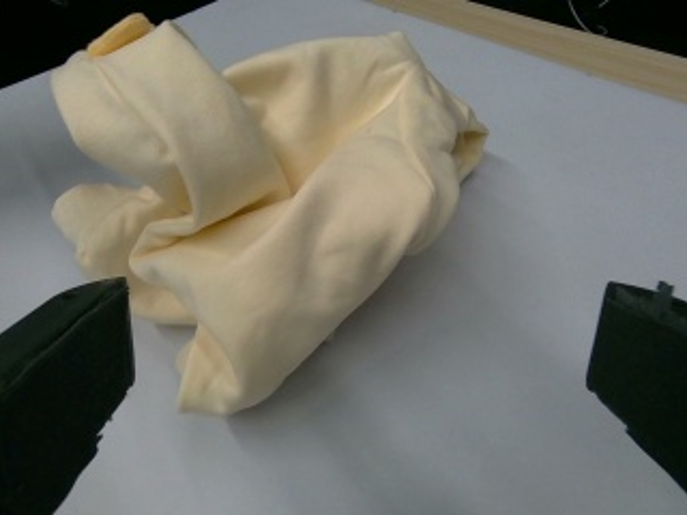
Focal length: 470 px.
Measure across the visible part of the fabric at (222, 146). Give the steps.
Physical span: about 12.5 cm
Edge pixels: (129, 44), (363, 300)
Apparent span = sqrt((363 - 129)^2 + (300 - 44)^2) = 347 px
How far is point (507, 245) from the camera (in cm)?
24.0
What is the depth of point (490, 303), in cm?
21.8
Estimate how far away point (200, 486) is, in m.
0.183
